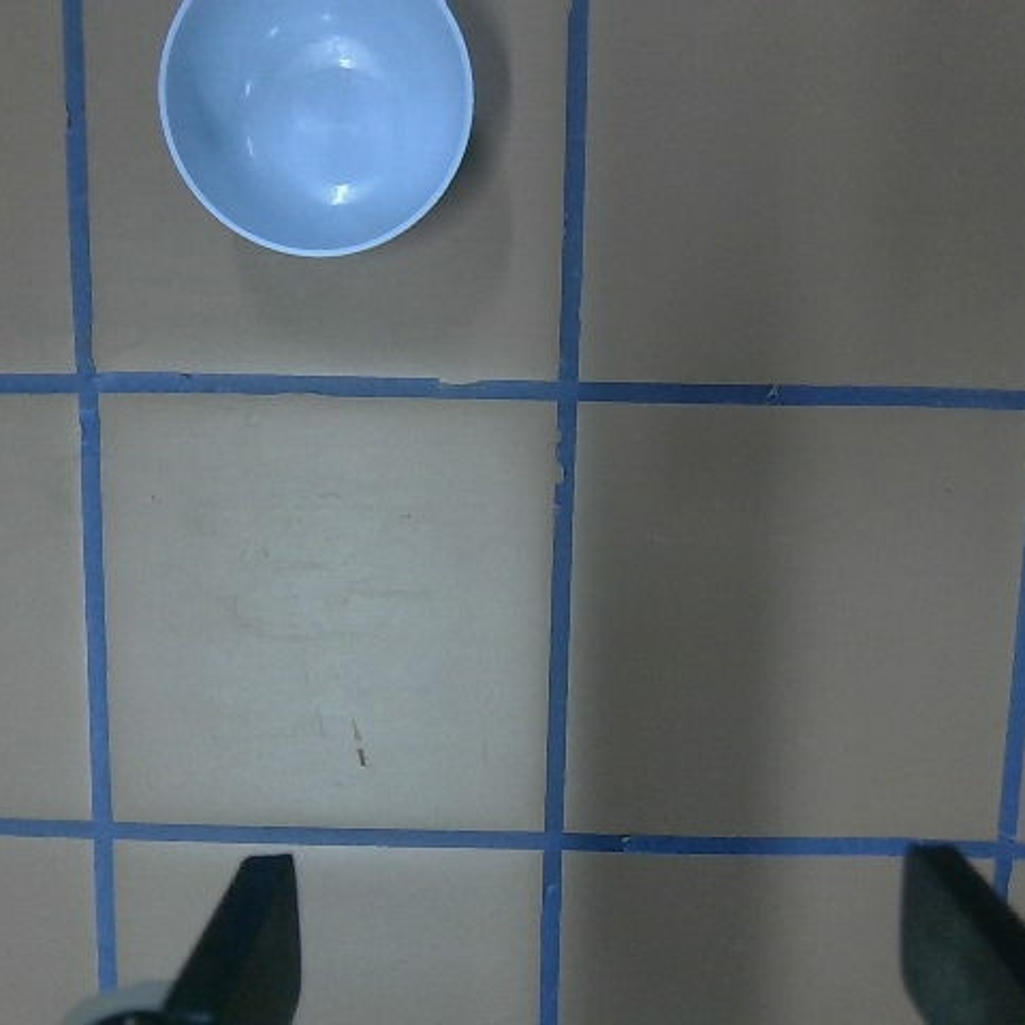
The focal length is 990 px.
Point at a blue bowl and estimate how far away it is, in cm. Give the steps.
Pixel: (314, 118)
Edge pixels: (163, 129), (470, 129)
Size in pixels = 470 - 163 = 307 px
Real size ~ 13.3 cm
Distance from the camera = focal length * real size / size in pixels = 990 * 13.3 / 307 = 42.9 cm
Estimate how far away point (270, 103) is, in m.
0.47
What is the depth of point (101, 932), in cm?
54.2
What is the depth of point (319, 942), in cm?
54.1
